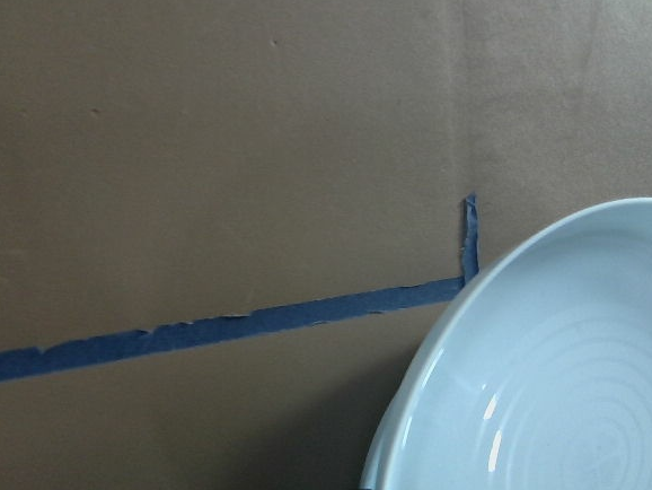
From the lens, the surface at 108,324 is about 7.0 inches away.
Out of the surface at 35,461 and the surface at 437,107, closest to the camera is the surface at 35,461.
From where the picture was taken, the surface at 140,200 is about 7.1 inches away.
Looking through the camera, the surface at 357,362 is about 8.1 inches away.
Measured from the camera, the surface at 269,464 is 7.7 inches away.
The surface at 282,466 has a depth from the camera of 7.8 inches.
